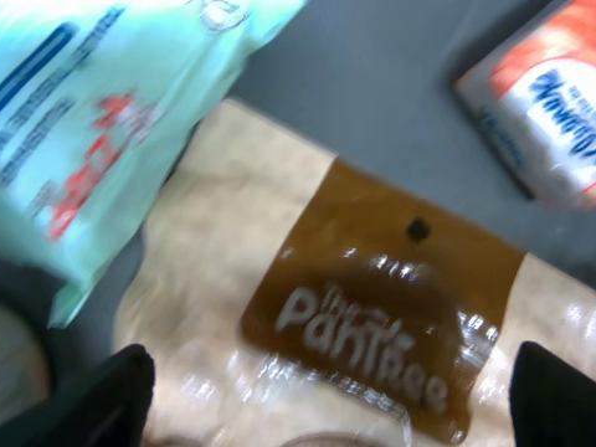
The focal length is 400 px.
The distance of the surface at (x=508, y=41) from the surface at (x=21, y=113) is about 14 cm.
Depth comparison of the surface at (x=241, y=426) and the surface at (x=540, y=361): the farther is the surface at (x=241, y=426).
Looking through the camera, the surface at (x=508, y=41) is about 12 cm away.
